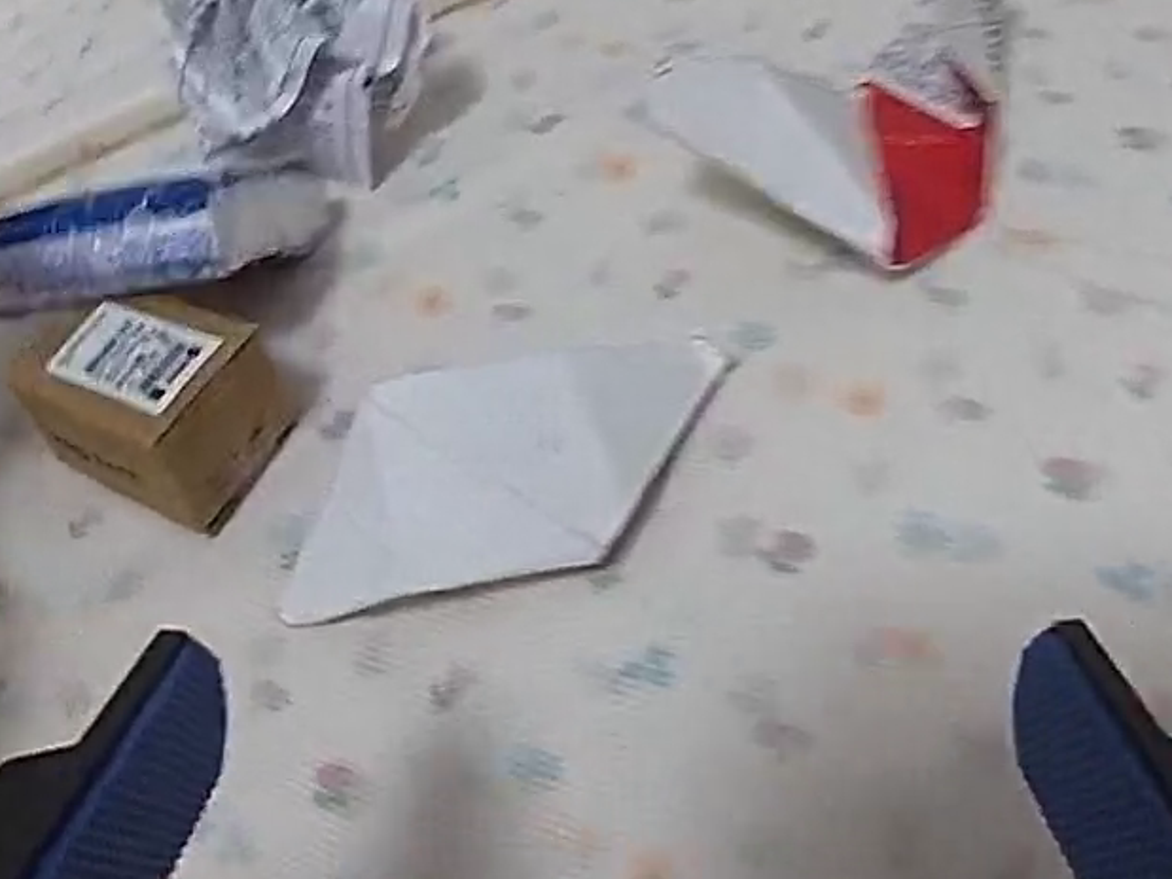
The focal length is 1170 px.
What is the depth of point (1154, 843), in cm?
8.0
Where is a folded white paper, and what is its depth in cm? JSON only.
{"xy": [510, 482], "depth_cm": 18.2}
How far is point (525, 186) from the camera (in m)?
0.252
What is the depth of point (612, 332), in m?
0.217
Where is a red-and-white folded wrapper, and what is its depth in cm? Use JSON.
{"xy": [870, 160], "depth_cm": 20.3}
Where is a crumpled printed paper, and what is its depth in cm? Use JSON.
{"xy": [283, 27], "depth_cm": 24.8}
